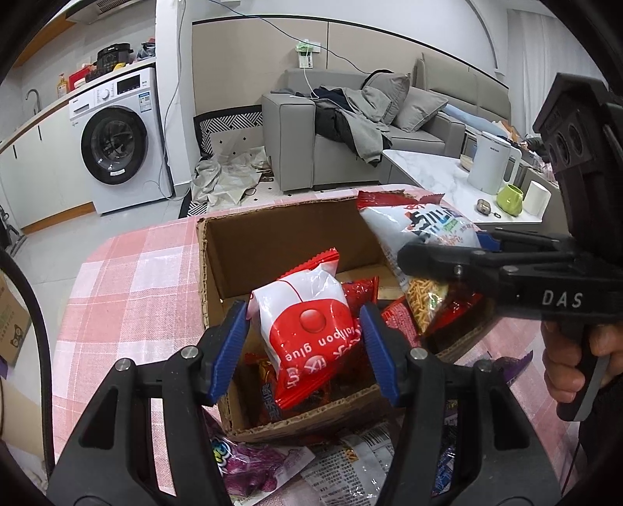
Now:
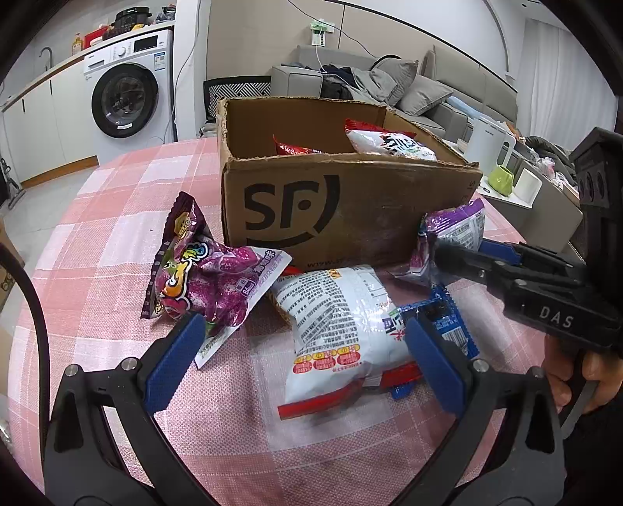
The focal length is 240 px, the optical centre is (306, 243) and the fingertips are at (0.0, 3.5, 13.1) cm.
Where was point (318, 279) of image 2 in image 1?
[337, 462]
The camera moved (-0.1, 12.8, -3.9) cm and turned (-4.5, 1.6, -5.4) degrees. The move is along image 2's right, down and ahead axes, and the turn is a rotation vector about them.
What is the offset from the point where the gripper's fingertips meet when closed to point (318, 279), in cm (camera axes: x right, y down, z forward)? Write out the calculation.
Match in image 1: (337, 462)
Lens distortion: too large to triangulate
Estimated depth ≈ 17.1 cm
Right of the camera = (x - centre x) × depth / focal length = (318 - 306) × 17.1 / 240 = 0.9 cm
Down from the camera = (y - centre y) × depth / focal length = (279 - 243) × 17.1 / 240 = 2.6 cm
From the fingertips = (right, down, depth) - fingertips = (0.9, 2.6, 17.1) - (0.0, 3.5, 13.1) = (0.9, -0.9, 4.0) cm
Is that point where the fingertips would close? no
